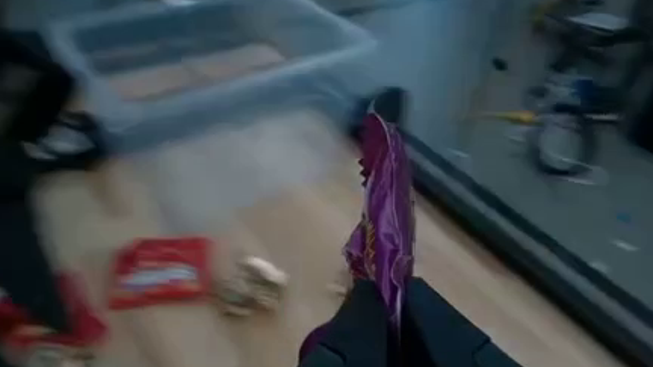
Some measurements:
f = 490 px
[request] distance camera the point at <587, 52>
Measure in centimeters.
[reply] 294.7 cm from the camera.
[request] What's the distance from my viewpoint to the point at <596, 115> (centimeters)?
[reply] 236.0 cm.
[request] Say the depth of the point at <195, 207>. Measure in centimeters.
[reply] Roughly 49.3 cm from the viewpoint.
